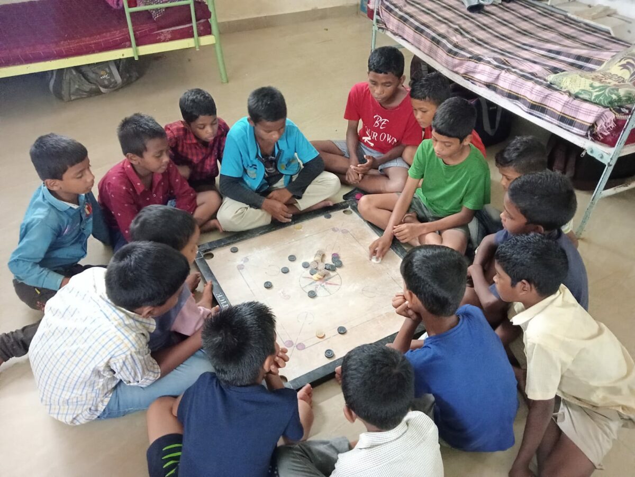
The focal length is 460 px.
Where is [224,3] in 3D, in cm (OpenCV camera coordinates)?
(-90, -228, 449)

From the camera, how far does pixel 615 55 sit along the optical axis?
8.18 feet

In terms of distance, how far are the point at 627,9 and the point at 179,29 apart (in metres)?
3.10

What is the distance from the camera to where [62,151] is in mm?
1770

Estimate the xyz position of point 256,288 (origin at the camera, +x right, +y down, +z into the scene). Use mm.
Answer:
(-260, 216, 1992)

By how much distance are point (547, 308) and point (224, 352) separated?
955 mm

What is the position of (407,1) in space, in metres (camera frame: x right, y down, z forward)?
(0.64, -1.70, 3.32)

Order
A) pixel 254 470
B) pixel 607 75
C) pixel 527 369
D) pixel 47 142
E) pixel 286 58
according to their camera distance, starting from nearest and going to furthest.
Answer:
1. pixel 254 470
2. pixel 527 369
3. pixel 47 142
4. pixel 607 75
5. pixel 286 58

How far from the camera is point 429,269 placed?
1355 millimetres

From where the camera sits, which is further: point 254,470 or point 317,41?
point 317,41

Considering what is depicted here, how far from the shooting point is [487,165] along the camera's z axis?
2.07 meters

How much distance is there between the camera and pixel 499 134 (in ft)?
9.89

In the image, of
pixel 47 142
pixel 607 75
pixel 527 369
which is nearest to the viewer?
pixel 527 369

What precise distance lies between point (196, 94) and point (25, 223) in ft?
2.97

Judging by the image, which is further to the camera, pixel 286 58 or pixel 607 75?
pixel 286 58

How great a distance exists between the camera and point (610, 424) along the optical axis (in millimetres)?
1406

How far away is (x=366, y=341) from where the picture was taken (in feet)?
5.91

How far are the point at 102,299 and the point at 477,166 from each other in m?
1.57

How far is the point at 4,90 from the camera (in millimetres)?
3621

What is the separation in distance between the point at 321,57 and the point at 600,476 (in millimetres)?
3692

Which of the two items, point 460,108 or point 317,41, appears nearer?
point 460,108

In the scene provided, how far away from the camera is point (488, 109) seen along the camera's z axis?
9.54 ft

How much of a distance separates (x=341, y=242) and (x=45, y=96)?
2.78 metres
